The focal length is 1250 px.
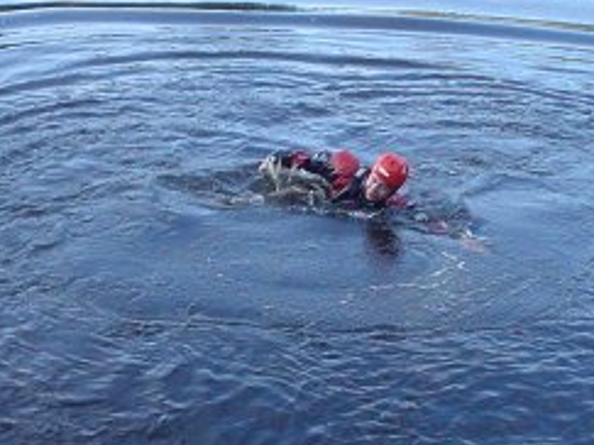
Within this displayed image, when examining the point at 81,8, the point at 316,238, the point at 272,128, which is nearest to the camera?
the point at 316,238

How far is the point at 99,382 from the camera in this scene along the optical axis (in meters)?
9.58

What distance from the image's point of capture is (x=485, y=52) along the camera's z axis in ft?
57.2

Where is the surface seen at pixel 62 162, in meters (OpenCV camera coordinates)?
(-2.50, -0.64, 13.34)

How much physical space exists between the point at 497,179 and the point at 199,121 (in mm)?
3641

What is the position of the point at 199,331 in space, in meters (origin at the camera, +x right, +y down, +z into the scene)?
(-0.81, 0.90, 10.30)

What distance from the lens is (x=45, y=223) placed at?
11.9 meters

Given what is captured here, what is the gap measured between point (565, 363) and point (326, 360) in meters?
1.93

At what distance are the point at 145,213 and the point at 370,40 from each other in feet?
21.9

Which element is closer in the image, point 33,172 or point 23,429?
point 23,429

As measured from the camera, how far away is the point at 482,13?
1942 centimetres

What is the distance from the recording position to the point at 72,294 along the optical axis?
1079cm

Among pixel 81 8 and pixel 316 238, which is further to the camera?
pixel 81 8

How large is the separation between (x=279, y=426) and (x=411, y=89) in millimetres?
7608

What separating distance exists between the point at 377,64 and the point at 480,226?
511 cm

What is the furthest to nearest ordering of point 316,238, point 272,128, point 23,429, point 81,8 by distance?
point 81,8, point 272,128, point 316,238, point 23,429

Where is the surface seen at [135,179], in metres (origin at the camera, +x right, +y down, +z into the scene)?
(-1.67, -0.44, 12.97)

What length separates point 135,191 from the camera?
41.6 ft

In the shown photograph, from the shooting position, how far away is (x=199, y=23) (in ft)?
61.1

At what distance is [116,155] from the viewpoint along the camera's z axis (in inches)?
535

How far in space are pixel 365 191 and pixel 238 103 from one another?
141 inches

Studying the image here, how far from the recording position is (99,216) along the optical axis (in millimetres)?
12143
